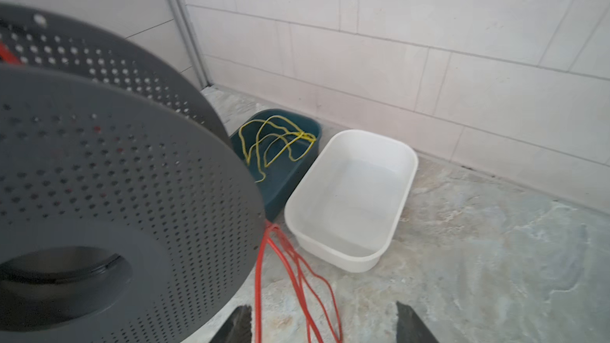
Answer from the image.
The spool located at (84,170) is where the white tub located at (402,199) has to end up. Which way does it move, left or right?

left

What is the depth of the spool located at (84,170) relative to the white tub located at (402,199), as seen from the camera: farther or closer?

closer

